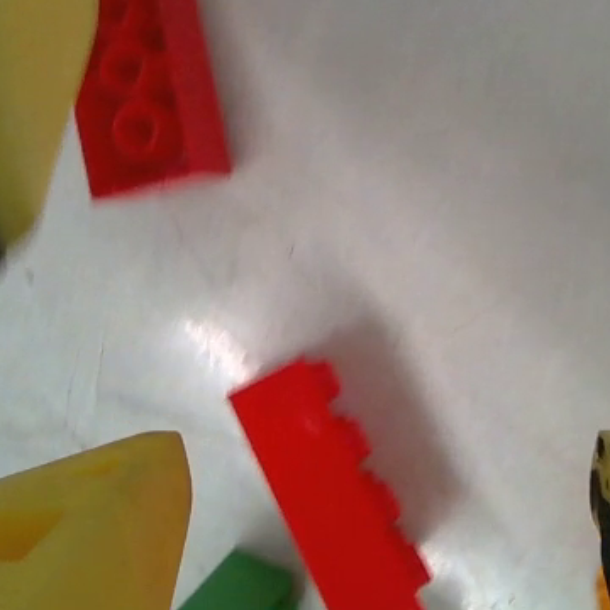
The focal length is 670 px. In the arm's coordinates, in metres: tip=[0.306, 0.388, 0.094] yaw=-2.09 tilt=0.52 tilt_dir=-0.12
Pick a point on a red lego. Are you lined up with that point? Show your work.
Red lego: at (370, 573)
Where the gripper would land: (455, 359)
Gap right in the picture ≈ -0.017 m
Gap up in the picture ≈ -0.044 m
Picture right, in the arm's axes = (cos(yaw), sin(yaw)) = (cos(-2.09), sin(-2.09)) = (-0.496, -0.868)
Picture up, in the arm's axes = (-sin(yaw), cos(yaw)) = (0.868, -0.496)
Move = gap right × picture right + gap up × picture up = -0.017 × (-0.496, -0.868) + (-0.044) × (0.868, -0.496) = (-0.030, 0.037) m
Target = tip + move = (0.306, 0.388) + (-0.030, 0.037) = (0.276, 0.425) m
Length of the move = √((-0.030)² + 0.037²) = 0.048 m
Lined up (within 0.02 m)? 0.048 ≥ 0.02, so no
